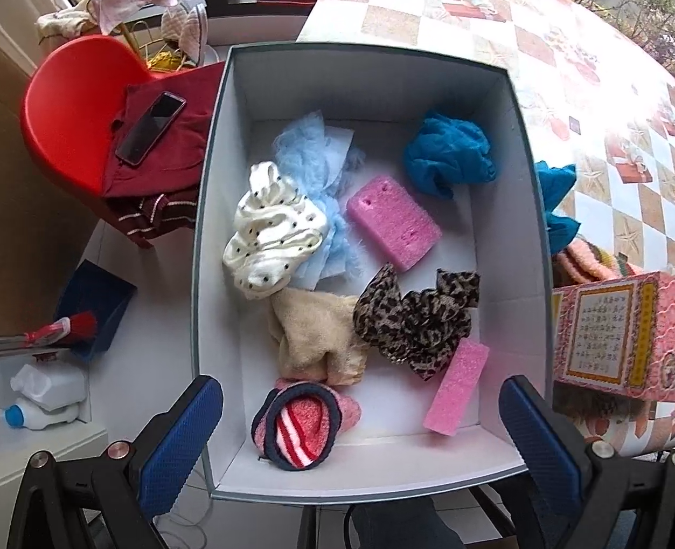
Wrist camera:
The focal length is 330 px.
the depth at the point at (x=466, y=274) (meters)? 0.219 m from the camera.
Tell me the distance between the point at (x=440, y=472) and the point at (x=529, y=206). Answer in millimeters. Somewhere around 179 mm.
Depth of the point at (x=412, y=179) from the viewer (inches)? 10.0 in from the camera.
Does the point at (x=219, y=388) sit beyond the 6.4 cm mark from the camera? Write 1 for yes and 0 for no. 1
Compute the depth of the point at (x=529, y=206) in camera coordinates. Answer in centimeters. 18.7 cm.
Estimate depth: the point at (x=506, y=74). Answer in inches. Around 7.6 in.
